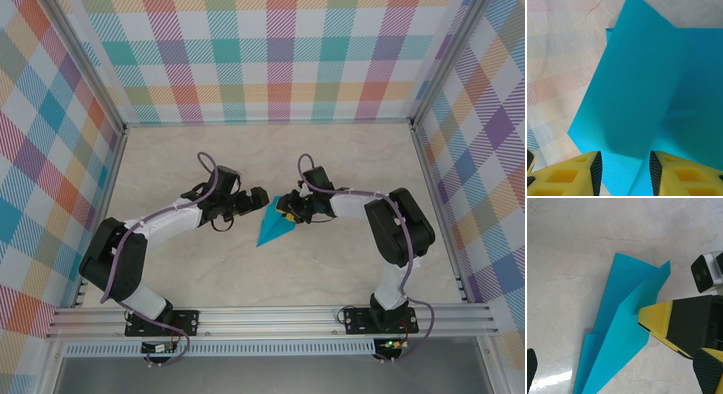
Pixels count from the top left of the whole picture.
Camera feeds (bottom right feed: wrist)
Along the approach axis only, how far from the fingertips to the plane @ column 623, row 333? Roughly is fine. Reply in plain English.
In the gripper's forward direction, the gap from the tips to the plane @ column 623, row 333 measures 9 centimeters.
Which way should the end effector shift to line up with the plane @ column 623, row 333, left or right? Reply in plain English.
The lateral correction needed for the plane @ column 623, row 333 is to the right.
